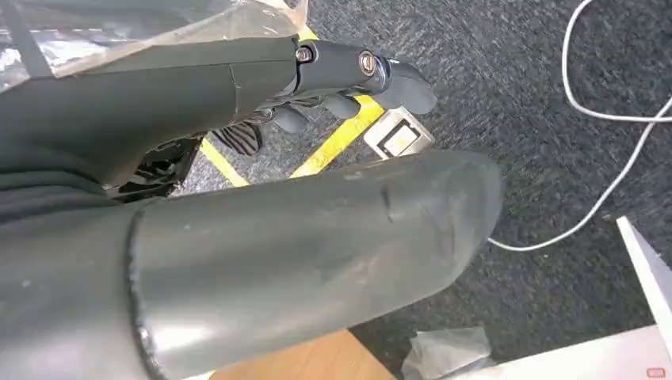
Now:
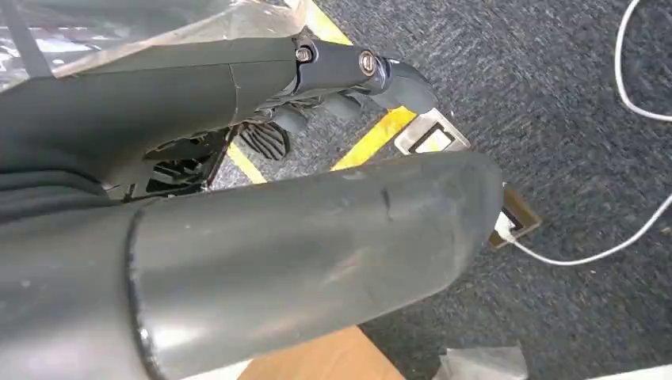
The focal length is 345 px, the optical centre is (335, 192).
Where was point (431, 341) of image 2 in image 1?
[402, 325]
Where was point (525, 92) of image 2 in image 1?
[484, 91]
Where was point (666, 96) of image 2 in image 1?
[605, 96]
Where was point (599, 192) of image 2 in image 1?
[550, 184]
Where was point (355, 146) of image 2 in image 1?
[326, 142]
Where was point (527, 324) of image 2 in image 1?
[489, 306]
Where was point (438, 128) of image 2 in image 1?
[405, 124]
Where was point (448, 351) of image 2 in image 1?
[418, 333]
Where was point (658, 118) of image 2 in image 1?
[599, 116]
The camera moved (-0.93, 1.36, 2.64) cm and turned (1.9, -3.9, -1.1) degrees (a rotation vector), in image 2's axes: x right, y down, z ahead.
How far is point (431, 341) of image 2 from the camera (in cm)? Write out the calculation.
Match in image 1: (402, 325)
Lens distortion: small
Without the rotation = (402, 325) rotated by (-1.9, 3.9, 1.1) degrees = (425, 342)
Shift in x = 425 − 431 = -6 px, too small to triangulate
Depth ≈ 101.3 cm
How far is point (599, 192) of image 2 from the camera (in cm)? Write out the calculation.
Match in image 1: (550, 184)
Lens distortion: small
Without the rotation = (550, 184) rotated by (-1.9, 3.9, 1.1) degrees = (584, 200)
Shift in x = 584 − 599 = -15 px
Pixels from centre = 584 − 335 = 249 px
Depth = (focal length × move right − pixels from centre × move ahead) / shift = (345 × (-0.93) − 249 × 2.64) / (-15) = (-320.85 − 657.36) / (-15) = -978.21 / (-15) = 65.2 cm
